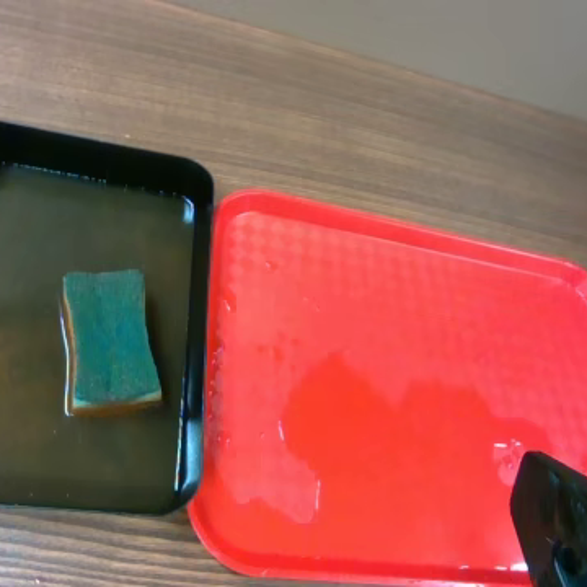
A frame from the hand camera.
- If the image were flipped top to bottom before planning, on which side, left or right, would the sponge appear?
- left
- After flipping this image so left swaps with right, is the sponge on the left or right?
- right
